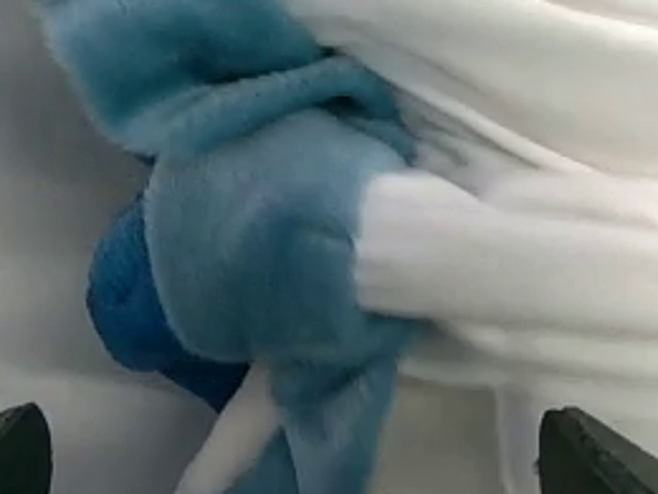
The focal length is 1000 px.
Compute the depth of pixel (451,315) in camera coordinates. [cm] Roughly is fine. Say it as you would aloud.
fourteen centimetres
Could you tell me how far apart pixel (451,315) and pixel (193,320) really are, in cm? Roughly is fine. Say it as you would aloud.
four centimetres
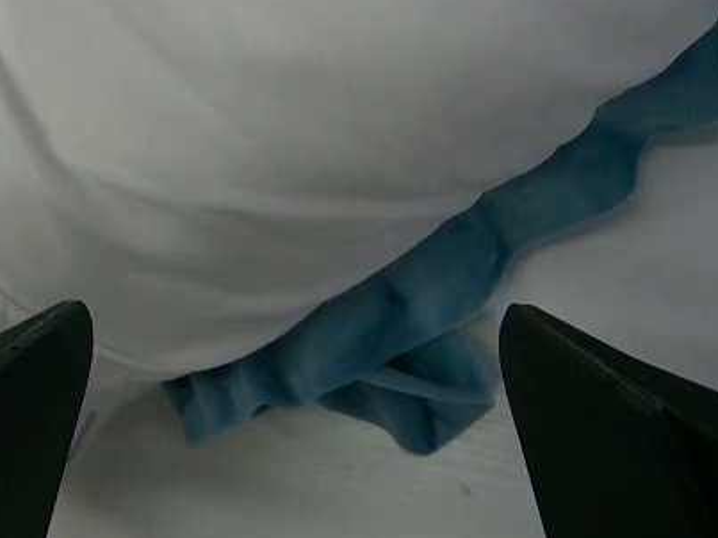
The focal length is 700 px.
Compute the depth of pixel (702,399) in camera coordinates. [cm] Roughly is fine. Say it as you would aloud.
nine centimetres
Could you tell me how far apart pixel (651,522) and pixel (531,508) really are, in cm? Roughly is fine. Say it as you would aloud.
twenty-four centimetres
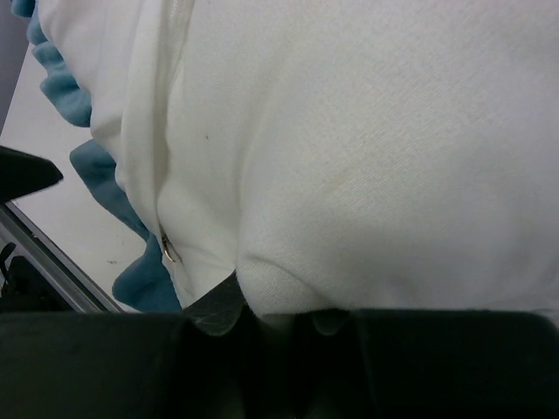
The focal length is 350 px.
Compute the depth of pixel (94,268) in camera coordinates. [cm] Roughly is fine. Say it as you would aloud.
forty-one centimetres
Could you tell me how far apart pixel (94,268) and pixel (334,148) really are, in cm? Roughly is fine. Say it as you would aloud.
forty centimetres
